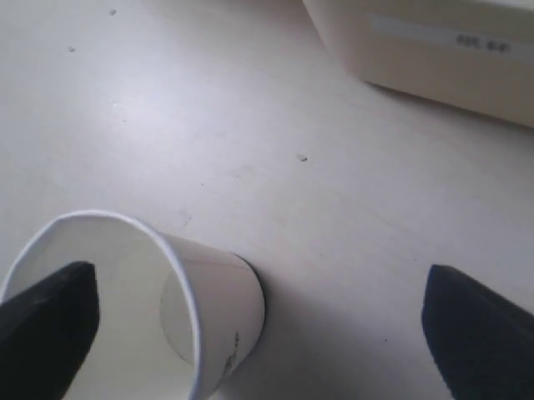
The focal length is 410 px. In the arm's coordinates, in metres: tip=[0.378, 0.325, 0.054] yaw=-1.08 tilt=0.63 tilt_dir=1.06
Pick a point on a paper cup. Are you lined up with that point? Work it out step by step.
Paper cup: pixel (143, 356)
Where the gripper would land if lowered vertically: (317, 277)
Gap right in the image ≈ -0.072 m
Gap up in the image ≈ -0.035 m
Image right, in the arm's axes = (cos(yaw), sin(yaw)) = (cos(-1.08), sin(-1.08)) = (0.471, -0.882)
Image up, in the arm's axes = (-sin(yaw), cos(yaw)) = (0.882, 0.471)
Move = gap right * image right + gap up * image up = -0.072 * (0.471, -0.882) + (-0.035) * (0.882, 0.471) = (-0.065, 0.047) m
Goal = tip + move = (0.378, 0.325) + (-0.065, 0.047) = (0.313, 0.372) m
Length of the move = sqrt((-0.065)^2 + 0.047^2) = 0.080 m
Lined up (within 0.02 m)? 0.080 >= 0.02, so no
